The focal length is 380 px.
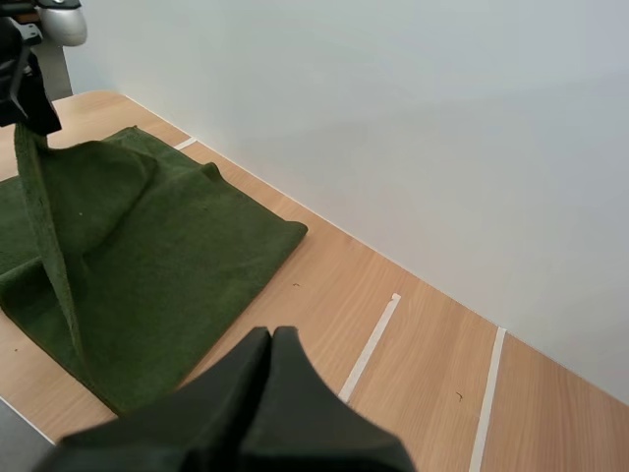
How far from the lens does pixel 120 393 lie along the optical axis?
1.220 ft

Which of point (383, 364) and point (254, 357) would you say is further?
point (383, 364)

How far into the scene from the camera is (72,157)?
1.646 feet

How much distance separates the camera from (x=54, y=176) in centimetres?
47.9

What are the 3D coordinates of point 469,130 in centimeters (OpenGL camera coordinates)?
(18.0, 13.0, -45.3)

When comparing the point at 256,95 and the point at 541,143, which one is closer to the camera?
the point at 541,143

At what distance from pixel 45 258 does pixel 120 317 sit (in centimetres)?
10.0

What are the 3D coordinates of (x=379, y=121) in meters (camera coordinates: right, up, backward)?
(0.081, 0.156, -0.502)

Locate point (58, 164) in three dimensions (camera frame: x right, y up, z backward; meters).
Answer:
(-0.336, 0.096, -0.487)

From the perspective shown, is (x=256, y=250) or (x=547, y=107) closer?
(x=547, y=107)

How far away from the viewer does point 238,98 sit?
596 mm

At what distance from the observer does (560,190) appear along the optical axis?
1.439 ft

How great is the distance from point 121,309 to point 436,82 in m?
0.447

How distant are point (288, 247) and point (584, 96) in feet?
1.306

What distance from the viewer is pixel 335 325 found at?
1.649ft

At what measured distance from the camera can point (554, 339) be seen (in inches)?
21.64

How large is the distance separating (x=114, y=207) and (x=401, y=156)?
0.395m

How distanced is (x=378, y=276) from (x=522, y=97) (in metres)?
0.304

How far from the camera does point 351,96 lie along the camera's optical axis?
1.649ft

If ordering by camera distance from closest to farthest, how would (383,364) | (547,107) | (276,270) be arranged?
(547,107)
(383,364)
(276,270)

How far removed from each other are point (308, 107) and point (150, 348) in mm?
374

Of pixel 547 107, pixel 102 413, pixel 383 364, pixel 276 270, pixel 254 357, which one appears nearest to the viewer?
pixel 254 357

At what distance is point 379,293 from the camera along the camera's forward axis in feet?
1.846
